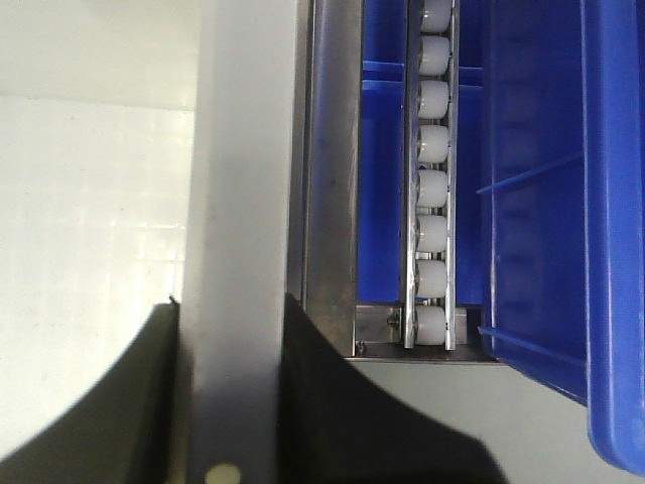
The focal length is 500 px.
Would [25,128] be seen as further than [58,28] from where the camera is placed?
Yes

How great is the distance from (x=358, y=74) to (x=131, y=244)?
7.48 inches

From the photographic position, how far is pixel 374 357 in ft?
1.187

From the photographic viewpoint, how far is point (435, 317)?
14.74 inches

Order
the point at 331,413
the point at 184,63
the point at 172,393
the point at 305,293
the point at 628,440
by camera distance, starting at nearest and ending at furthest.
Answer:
the point at 331,413, the point at 172,393, the point at 628,440, the point at 184,63, the point at 305,293

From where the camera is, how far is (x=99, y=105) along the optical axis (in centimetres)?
27.3

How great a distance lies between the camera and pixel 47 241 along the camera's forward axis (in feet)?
0.897

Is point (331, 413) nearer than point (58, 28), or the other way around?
point (331, 413)

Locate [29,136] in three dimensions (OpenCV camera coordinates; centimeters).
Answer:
(-16.5, -5.0, 28.5)

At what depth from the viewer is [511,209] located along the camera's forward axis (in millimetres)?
342

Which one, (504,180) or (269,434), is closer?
(269,434)

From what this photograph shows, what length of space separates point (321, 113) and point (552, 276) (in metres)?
0.181

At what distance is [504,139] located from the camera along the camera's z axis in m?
0.358

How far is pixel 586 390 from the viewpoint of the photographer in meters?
0.216

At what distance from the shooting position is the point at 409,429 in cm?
6.4

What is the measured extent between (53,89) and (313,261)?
0.182 meters

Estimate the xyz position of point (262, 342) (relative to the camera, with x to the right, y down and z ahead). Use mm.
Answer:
(-10, 21, 88)

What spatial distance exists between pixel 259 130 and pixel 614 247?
15.6 cm

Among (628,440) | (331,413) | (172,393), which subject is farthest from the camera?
(628,440)

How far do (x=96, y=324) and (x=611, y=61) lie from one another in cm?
29.4

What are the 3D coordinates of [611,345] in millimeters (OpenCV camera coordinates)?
(106, 44, 184)

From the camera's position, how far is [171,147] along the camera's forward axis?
1.007ft

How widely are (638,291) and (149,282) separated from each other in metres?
0.253
